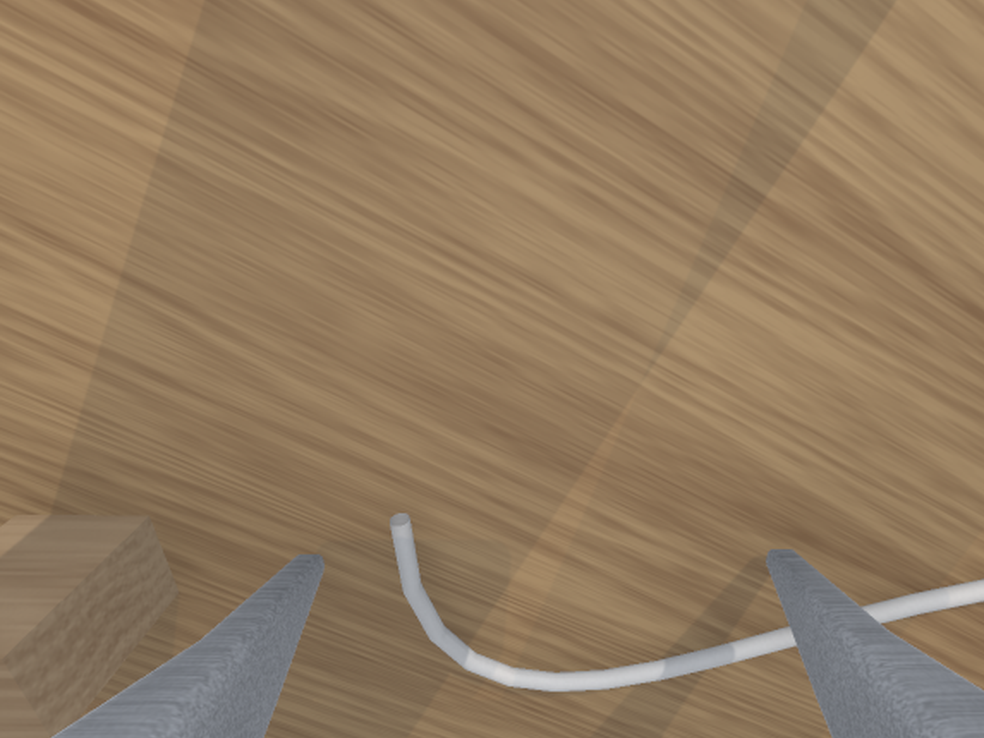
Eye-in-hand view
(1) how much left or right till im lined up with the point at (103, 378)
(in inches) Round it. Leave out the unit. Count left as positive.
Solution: +3
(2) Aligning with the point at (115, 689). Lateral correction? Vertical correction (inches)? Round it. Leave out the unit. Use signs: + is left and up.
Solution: +4, -2
